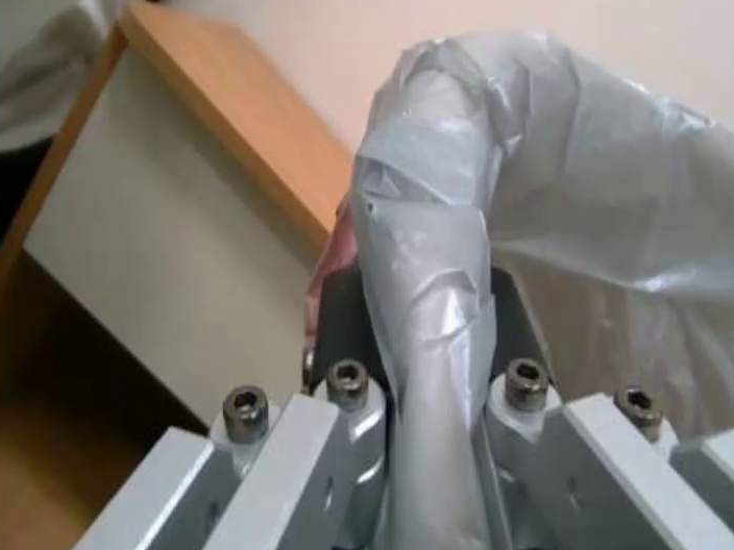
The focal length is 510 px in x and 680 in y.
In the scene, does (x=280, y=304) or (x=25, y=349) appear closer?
(x=280, y=304)

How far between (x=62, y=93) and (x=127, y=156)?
150 mm

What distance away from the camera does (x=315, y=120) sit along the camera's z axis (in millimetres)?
624

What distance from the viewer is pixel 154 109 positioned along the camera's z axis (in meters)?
0.340

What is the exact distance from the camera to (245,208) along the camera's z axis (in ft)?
1.166

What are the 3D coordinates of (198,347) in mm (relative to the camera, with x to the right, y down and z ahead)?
(-125, 40, 381)

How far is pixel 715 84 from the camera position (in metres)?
0.658

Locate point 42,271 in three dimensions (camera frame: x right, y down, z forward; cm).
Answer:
(-26.8, -0.2, 41.5)

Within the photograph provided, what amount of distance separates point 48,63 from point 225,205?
188 millimetres

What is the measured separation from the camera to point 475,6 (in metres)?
0.633

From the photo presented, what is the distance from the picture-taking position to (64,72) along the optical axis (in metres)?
0.430

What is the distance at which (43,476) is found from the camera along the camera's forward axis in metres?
0.523

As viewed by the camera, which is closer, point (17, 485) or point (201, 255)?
point (201, 255)

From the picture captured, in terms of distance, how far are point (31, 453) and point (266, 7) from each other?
0.462 m

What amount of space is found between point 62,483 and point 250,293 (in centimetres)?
32.6

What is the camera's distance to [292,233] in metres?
0.358

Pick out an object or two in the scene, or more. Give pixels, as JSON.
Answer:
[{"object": "garbage bag", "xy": [590, 186]}]

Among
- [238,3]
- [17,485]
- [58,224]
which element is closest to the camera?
[58,224]
